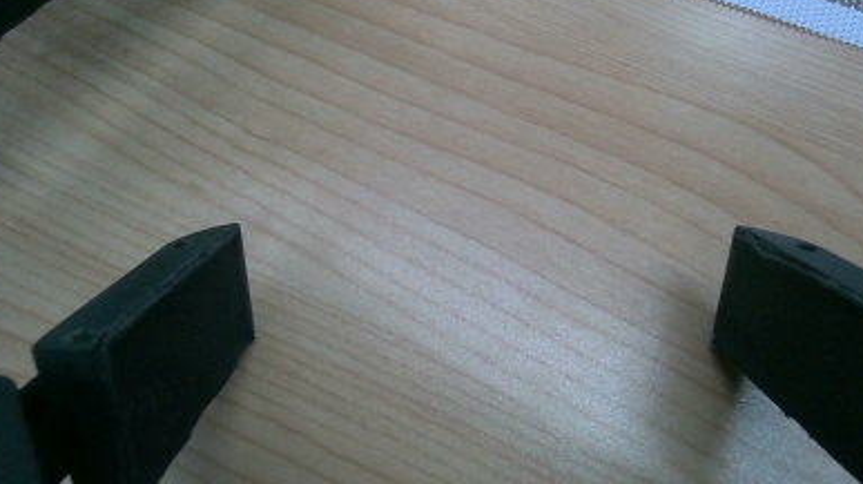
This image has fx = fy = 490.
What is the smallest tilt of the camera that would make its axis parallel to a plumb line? Around 22 degrees.
